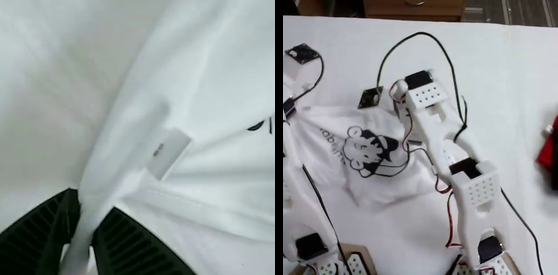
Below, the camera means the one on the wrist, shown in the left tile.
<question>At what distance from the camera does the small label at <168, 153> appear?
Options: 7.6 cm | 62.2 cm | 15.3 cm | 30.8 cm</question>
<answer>15.3 cm</answer>
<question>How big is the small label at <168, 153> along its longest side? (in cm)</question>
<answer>2.3 cm</answer>
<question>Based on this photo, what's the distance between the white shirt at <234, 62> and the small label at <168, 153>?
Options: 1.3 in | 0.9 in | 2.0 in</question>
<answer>2.0 in</answer>
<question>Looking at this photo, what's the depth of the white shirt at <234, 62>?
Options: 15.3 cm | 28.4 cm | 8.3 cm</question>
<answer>15.3 cm</answer>
